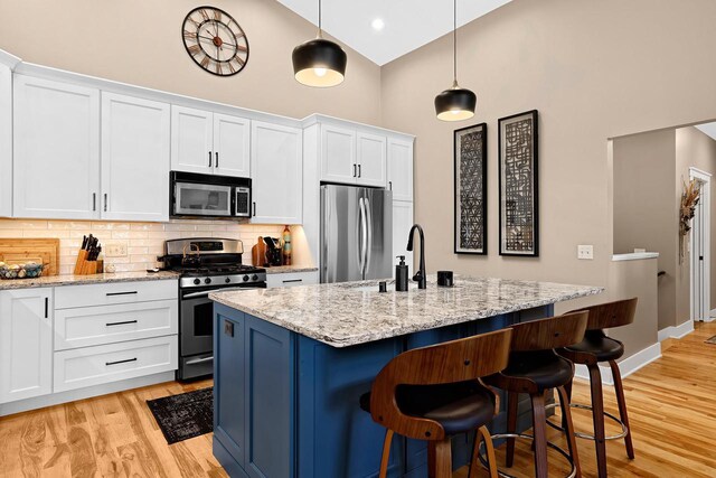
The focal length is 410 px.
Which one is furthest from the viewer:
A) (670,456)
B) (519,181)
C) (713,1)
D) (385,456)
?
(519,181)

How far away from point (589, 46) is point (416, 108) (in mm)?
2060

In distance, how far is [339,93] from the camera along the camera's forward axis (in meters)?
5.30

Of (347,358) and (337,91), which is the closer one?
(347,358)

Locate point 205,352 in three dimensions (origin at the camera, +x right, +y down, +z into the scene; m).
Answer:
(-1.32, 0.98, 3.59)

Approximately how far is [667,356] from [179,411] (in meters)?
4.59

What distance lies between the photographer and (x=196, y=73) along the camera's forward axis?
13.8 feet

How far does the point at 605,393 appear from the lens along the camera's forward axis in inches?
129

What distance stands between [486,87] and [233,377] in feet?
12.3

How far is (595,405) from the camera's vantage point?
205cm

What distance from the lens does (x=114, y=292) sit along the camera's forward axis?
3.19 meters

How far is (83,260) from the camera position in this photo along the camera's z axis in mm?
3439

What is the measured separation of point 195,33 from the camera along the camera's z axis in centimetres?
419

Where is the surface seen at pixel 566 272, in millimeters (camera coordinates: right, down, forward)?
(1847, 297, 3666)

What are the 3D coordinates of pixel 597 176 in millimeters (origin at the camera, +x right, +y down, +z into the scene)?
(2007, -524, 3463)

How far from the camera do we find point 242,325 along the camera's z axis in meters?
1.98

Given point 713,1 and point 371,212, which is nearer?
point 713,1

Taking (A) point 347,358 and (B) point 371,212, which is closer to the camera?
(A) point 347,358

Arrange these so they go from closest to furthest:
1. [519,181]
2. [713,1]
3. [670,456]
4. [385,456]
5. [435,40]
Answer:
[385,456] → [670,456] → [713,1] → [519,181] → [435,40]

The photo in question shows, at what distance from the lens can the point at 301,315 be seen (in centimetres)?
164

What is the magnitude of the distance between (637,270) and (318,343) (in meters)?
3.46

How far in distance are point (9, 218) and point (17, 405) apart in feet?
4.55

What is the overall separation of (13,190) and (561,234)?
4.39 metres
